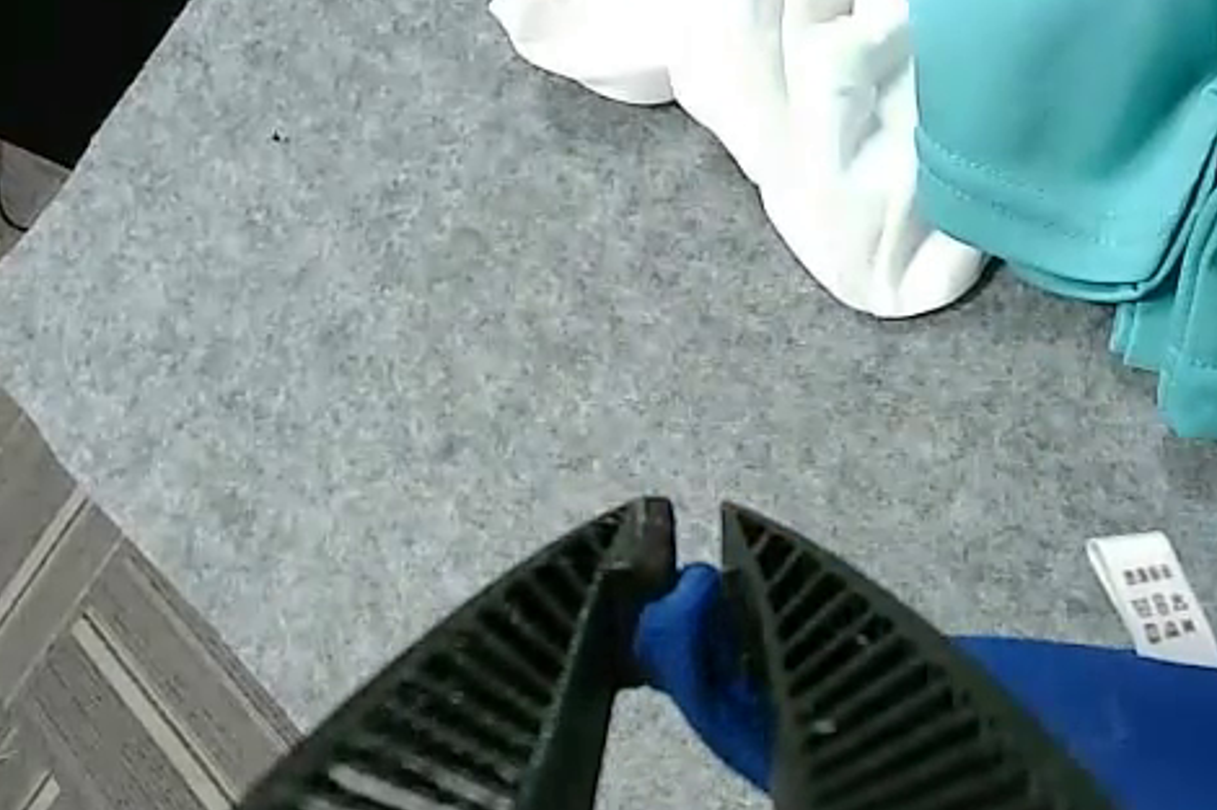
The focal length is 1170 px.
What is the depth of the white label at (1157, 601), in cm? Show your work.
Physical size ~ 1.6 cm
Edge pixels: (1123, 618), (1190, 586)
Size in the image = sqrt((1190 - 1123)**2 + (618 - 586)**2) = 74 px
Distance from the camera = focal length * physical size / size in the image = 1170 * 1.6 / 74 = 25.3 cm
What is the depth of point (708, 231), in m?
0.316
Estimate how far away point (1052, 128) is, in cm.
25.7
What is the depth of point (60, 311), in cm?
42.1
